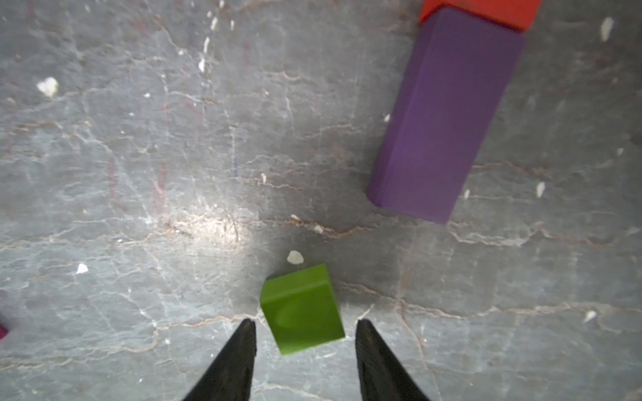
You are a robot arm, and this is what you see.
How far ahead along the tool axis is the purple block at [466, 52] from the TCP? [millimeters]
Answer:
Something like 19 millimeters.
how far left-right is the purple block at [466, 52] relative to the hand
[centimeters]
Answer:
That's 4.7 centimeters right.
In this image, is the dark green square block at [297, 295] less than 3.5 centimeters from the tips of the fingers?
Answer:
yes
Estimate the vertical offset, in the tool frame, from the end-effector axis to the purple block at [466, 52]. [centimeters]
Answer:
Move the gripper 9.5 centimeters up.
